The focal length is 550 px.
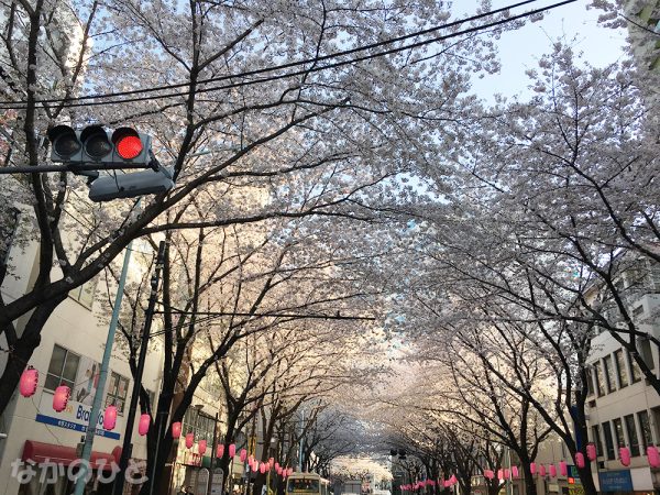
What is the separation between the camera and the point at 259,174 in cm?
954

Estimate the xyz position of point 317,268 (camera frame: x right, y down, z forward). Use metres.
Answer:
(-0.38, 0.65, 16.72)

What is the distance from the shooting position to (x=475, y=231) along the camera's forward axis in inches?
470

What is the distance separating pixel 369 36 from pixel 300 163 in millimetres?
3605

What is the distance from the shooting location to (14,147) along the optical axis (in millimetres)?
9969

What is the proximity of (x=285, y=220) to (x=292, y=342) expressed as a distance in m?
8.11

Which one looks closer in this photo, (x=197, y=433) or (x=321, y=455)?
(x=197, y=433)

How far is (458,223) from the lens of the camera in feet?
37.8

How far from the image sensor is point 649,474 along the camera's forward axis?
21797 mm

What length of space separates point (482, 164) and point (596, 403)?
21934 mm

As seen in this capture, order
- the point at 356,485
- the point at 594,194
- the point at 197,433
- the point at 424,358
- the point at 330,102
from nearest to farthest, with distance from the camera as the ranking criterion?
the point at 330,102 → the point at 594,194 → the point at 424,358 → the point at 197,433 → the point at 356,485

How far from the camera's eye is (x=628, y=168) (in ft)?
36.1

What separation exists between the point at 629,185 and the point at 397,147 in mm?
4701

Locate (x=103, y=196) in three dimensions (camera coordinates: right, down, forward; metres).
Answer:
(-2.48, -0.56, 6.06)

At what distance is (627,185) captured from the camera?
10.6 metres

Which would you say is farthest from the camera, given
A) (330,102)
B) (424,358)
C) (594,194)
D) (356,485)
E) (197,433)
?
(356,485)

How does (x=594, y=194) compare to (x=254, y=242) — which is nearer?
(x=594, y=194)

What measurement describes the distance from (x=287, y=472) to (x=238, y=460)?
603 centimetres

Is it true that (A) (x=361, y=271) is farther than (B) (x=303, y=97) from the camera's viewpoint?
Yes

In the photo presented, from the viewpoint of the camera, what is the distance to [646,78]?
10195 mm

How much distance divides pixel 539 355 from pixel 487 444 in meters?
15.0

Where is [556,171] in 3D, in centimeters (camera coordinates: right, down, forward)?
(481, -163, 1177)

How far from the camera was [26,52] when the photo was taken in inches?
374
